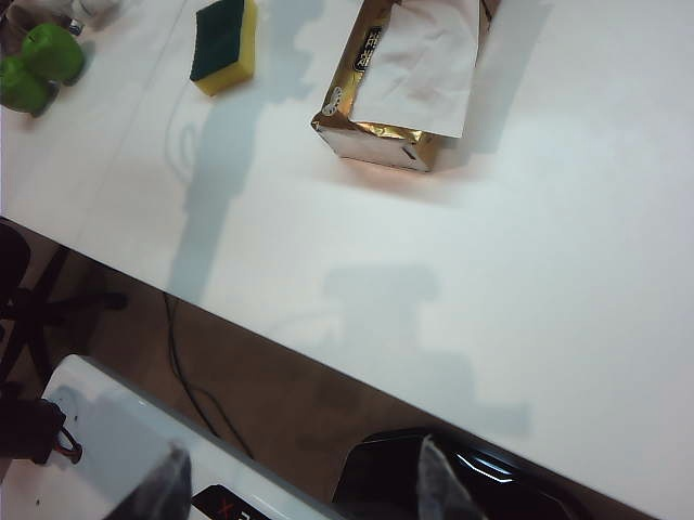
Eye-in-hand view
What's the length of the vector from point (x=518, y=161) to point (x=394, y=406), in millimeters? 953 mm.
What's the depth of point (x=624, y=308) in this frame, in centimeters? 30.7 cm.
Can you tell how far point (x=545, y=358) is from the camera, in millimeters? 321 mm.
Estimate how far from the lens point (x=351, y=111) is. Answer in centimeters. 38.3 cm.
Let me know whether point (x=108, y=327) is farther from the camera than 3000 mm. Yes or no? No.
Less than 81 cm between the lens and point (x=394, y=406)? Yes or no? No.
